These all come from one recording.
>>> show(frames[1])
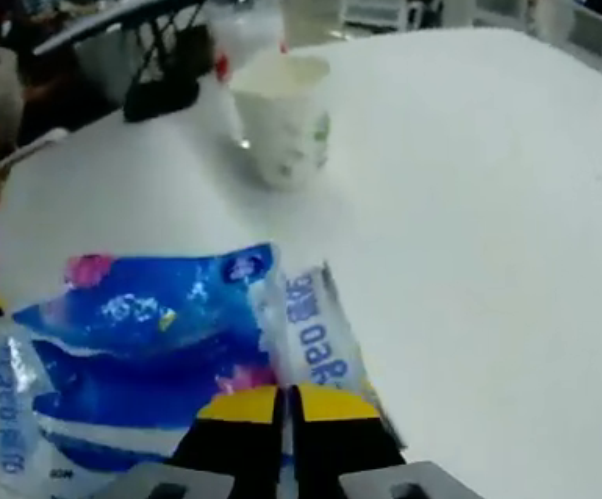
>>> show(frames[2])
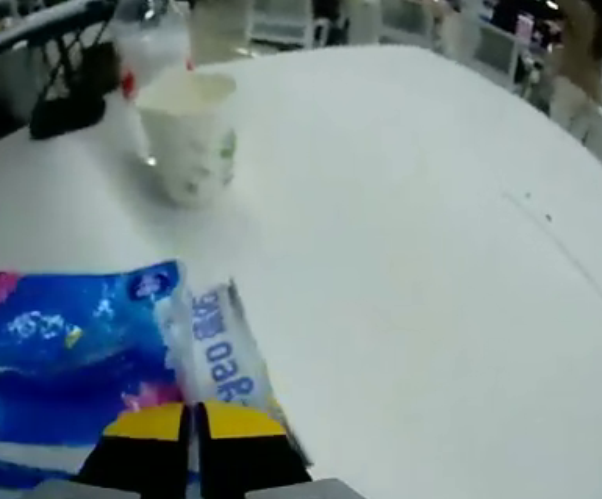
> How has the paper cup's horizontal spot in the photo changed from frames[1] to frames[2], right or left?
left
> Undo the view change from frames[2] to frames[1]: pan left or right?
right
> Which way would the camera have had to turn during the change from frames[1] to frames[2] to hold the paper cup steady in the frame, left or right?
left
